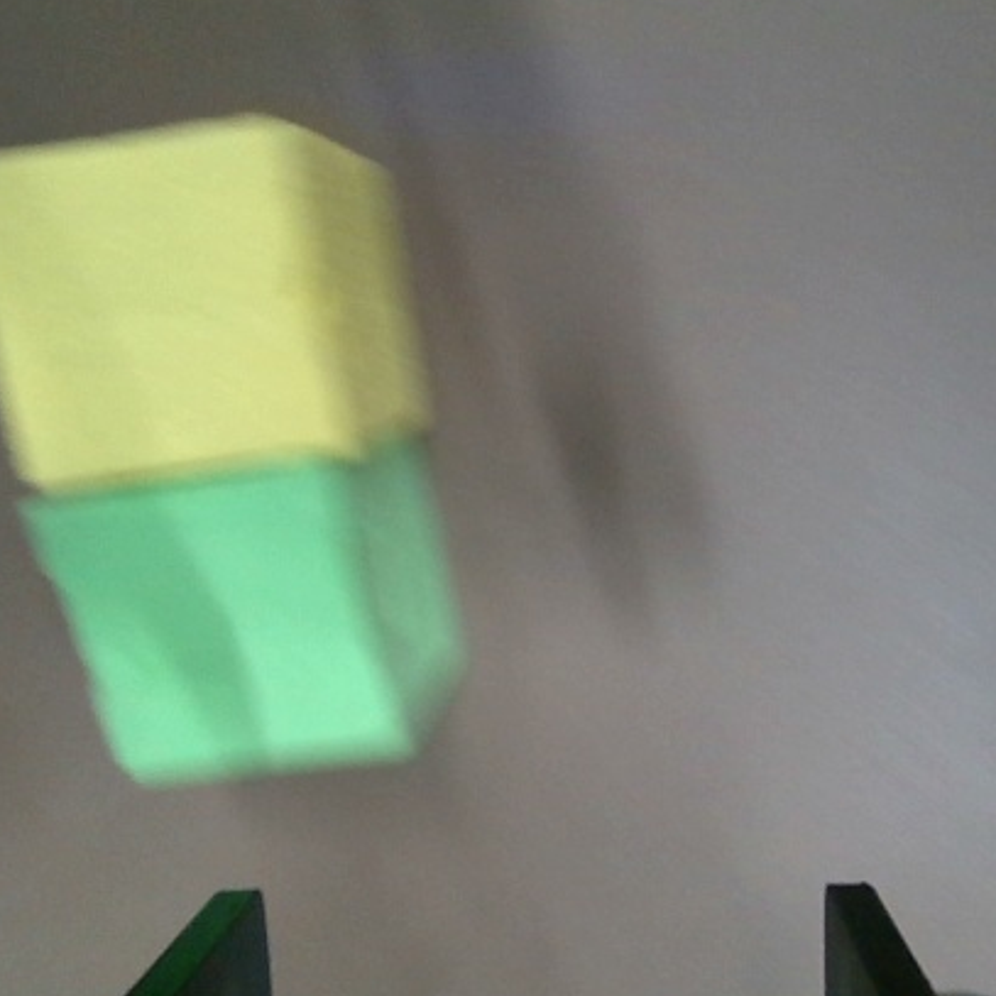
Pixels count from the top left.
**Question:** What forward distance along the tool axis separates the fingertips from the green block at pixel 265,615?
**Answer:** Estimated 2.3 cm.

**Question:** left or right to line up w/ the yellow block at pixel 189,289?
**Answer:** That's left.

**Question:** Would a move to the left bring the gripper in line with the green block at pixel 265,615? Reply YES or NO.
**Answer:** YES.

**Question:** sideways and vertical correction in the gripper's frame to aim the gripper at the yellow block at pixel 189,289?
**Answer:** It's 6.3 cm left and 10.5 cm up in the gripper's frame.

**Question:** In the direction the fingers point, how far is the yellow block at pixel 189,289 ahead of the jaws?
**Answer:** Close to 1.6 cm.

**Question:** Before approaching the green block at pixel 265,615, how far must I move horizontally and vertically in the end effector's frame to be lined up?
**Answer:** The alignment correction needed for the green block at pixel 265,615 in the end effector's frame is 5.5 cm left and 4.5 cm up.

